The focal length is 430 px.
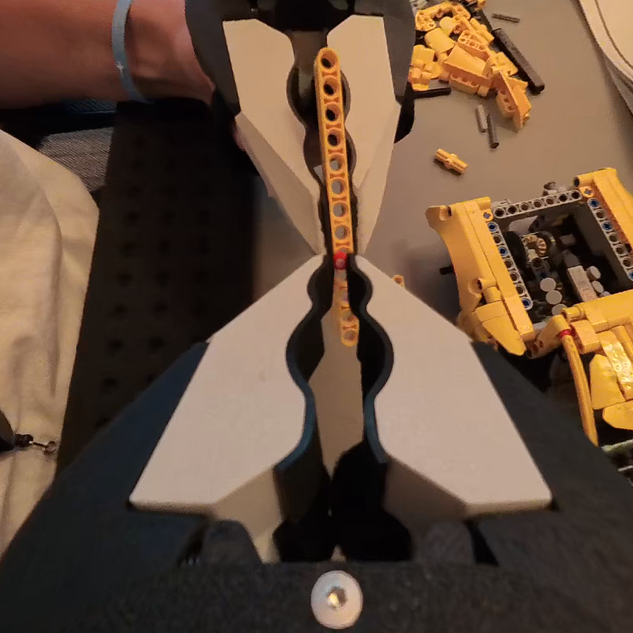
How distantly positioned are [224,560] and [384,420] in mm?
33

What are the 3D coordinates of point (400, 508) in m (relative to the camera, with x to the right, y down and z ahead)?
(0.015, 0.032, 0.072)

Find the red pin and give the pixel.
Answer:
[339,260]

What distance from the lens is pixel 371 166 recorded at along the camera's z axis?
0.515ft

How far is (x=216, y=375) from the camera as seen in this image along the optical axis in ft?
0.290

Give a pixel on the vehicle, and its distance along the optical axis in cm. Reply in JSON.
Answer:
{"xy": [607, 324], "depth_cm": 19.0}

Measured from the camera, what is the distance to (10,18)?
11.26 inches

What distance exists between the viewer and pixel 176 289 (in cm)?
26.1

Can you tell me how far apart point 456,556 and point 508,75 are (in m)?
0.354

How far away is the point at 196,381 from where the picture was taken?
0.088 meters

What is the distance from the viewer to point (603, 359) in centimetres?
18.4

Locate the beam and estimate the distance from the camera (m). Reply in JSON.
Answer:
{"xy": [335, 154], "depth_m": 0.150}

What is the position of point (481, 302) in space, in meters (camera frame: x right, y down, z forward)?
(0.092, -0.008, 0.230)

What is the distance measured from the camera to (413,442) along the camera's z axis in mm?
72

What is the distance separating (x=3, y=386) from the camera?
0.764ft
